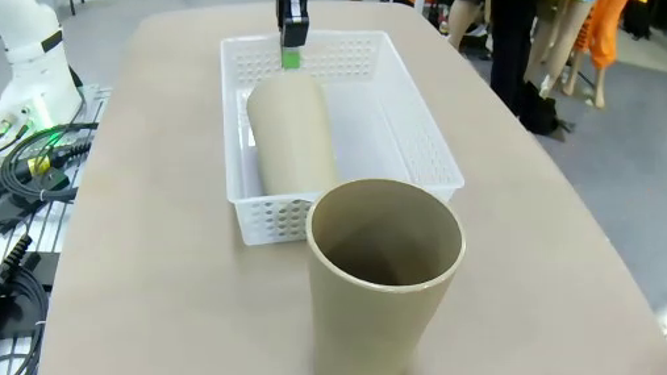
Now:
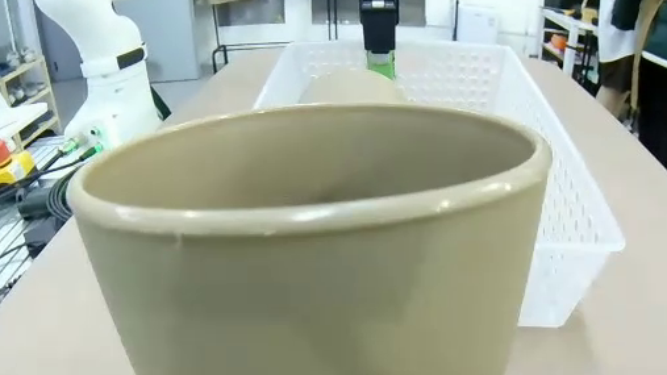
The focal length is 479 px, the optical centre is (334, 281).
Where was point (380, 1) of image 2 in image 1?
[298, 17]
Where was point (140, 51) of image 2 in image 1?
[59, 34]
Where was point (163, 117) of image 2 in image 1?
[76, 87]
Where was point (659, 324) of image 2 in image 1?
[494, 220]
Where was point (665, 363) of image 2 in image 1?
[498, 243]
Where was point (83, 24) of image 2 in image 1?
[10, 18]
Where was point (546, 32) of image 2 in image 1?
out of view
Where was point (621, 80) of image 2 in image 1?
out of view
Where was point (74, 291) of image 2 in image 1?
[115, 252]
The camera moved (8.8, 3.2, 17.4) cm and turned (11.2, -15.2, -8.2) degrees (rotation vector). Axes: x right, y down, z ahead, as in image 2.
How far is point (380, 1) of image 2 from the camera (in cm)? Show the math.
Match in image 1: (298, 17)
Lens distortion: too large to triangulate
Estimated depth ≈ 33.1 cm
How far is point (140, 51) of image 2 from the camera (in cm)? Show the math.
Match in image 1: (59, 34)
Lens distortion: too large to triangulate
Estimated depth ≈ 68.5 cm
